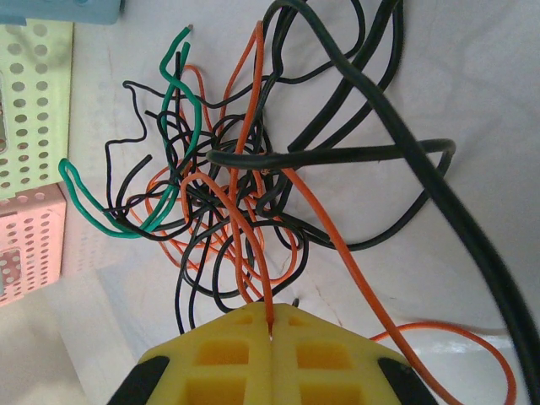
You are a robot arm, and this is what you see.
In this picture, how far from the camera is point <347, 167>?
~4.6in
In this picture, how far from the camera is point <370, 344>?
~2.7in
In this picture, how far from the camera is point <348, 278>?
~5.0in
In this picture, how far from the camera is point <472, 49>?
~3.3in
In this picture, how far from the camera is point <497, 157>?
~3.4in
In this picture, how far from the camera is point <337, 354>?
~2.8in
